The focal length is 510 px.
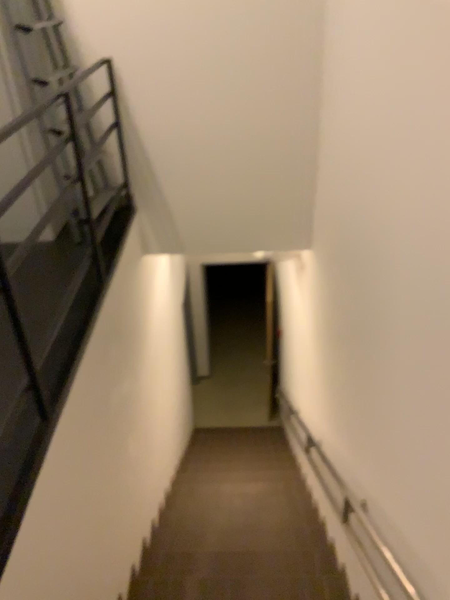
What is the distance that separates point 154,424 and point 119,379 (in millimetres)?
1130

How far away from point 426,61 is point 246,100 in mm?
1862

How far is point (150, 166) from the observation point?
3.27 meters

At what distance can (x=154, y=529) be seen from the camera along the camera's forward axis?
11.2 ft

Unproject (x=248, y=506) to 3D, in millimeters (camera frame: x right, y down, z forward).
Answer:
(185, 1610, 3844)

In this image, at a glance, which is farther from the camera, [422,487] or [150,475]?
[150,475]

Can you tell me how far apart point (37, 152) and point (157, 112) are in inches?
33.5

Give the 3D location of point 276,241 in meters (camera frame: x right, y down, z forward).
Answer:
(0.37, -0.36, 3.53)

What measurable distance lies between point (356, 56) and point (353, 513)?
1967 mm

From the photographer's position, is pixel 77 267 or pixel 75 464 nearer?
pixel 75 464

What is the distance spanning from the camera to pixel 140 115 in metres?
3.09

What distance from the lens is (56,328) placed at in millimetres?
2129

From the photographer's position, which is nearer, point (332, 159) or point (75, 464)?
point (75, 464)

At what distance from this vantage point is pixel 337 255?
252 cm

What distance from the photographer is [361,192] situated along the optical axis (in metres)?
2.02

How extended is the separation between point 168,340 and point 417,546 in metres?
3.58

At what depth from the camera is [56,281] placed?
252 centimetres

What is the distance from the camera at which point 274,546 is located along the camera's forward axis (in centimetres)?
315

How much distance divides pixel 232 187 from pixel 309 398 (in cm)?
159

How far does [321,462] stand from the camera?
10.3ft

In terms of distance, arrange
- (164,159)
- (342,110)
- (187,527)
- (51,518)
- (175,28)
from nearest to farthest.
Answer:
(51,518)
(342,110)
(175,28)
(164,159)
(187,527)

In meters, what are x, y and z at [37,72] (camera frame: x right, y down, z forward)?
(-1.05, -1.24, 2.85)

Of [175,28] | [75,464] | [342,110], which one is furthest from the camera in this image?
[175,28]
